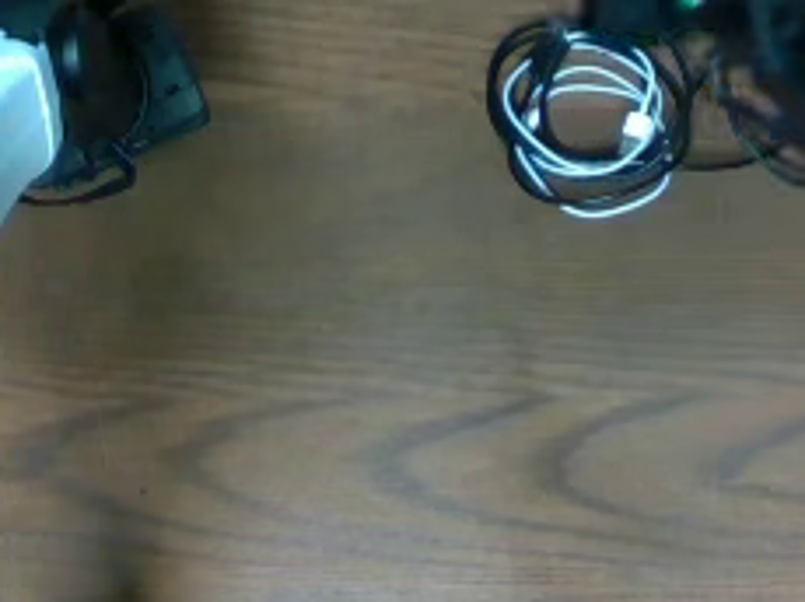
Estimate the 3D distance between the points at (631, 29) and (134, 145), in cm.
28.1
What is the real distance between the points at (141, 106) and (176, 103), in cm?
2.0
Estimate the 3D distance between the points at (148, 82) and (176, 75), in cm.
1.5
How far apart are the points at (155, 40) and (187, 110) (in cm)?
4.0
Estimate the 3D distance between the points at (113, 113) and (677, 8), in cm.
28.2
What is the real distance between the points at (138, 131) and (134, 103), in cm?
2.9
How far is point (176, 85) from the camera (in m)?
0.824
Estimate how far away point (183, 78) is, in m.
0.823
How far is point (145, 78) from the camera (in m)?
0.819
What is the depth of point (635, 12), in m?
0.680
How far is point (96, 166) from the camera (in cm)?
83.2
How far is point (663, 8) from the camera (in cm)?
67.3
